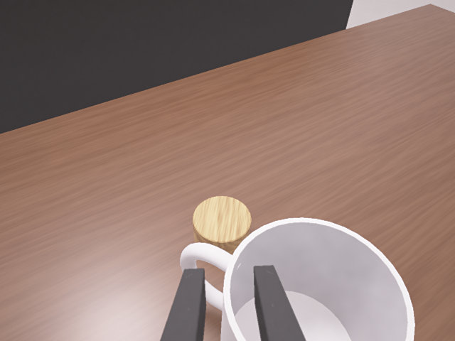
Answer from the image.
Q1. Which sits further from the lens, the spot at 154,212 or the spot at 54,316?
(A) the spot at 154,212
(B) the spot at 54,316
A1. A

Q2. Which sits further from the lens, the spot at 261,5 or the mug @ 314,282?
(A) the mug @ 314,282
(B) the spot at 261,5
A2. B

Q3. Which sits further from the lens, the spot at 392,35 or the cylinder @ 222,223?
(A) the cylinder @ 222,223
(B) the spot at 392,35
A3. B

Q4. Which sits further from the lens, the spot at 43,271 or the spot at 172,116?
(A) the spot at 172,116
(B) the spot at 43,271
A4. A

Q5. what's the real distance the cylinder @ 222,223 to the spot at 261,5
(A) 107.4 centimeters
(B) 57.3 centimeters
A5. B

